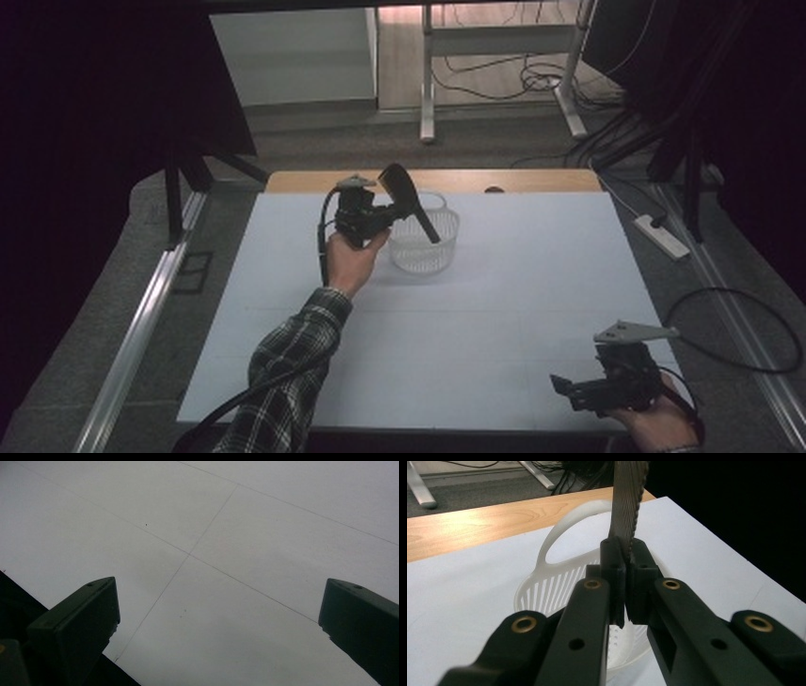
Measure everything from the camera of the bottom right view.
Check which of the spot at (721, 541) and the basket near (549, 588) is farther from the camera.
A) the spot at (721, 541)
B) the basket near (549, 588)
A
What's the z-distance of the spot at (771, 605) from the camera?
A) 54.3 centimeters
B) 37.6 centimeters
B
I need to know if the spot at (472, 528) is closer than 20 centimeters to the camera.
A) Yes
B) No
B
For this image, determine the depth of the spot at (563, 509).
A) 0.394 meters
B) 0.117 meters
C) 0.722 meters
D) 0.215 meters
A
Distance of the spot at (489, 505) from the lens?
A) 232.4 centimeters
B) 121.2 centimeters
B
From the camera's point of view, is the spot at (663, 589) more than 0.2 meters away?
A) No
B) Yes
A
